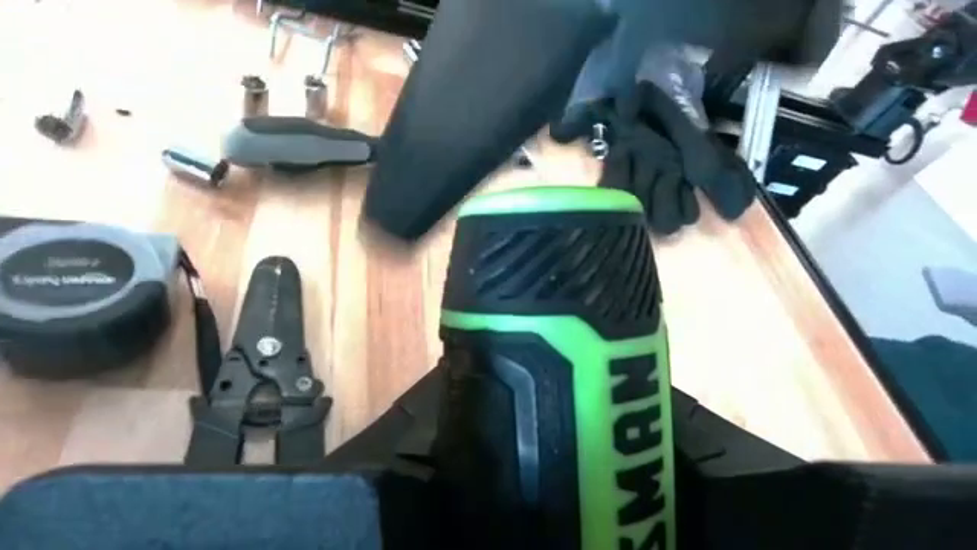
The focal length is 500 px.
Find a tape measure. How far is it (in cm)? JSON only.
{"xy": [86, 272], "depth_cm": 17.5}
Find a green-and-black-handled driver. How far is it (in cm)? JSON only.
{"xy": [554, 459], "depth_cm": 5.1}
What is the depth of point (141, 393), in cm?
18.6
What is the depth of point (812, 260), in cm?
40.9
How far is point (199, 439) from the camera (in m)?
0.175
